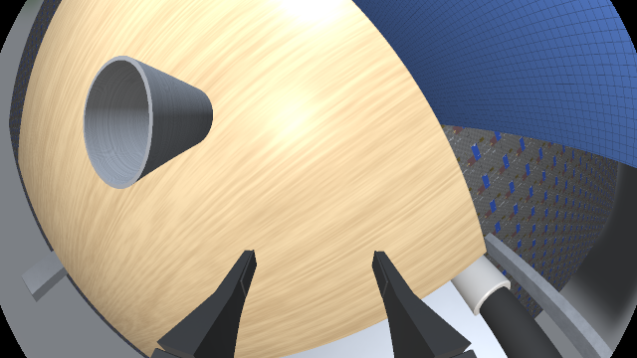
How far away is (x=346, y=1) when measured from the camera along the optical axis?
155mm

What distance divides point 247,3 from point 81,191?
410 millimetres

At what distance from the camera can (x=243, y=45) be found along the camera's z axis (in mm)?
167

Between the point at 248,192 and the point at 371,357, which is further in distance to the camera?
the point at 371,357

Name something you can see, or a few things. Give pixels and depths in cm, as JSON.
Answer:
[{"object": "cup", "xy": [128, 119], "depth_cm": 13.1}]

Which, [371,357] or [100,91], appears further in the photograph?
[371,357]

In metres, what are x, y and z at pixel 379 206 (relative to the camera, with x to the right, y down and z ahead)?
(0.063, 0.028, 0.212)

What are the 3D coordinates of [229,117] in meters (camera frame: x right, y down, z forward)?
(-0.085, -0.059, 0.187)

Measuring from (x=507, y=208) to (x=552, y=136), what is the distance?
1144 mm

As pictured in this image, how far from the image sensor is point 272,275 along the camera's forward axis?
23.8 cm

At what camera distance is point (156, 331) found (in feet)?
1.01

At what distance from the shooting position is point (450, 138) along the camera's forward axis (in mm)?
916

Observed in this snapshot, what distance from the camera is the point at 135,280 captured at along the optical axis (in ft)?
0.84

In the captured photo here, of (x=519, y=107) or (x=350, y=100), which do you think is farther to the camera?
(x=519, y=107)

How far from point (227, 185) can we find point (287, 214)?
6.9cm

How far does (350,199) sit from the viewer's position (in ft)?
0.69

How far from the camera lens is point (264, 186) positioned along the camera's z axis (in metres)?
0.21

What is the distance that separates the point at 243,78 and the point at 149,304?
0.44 metres
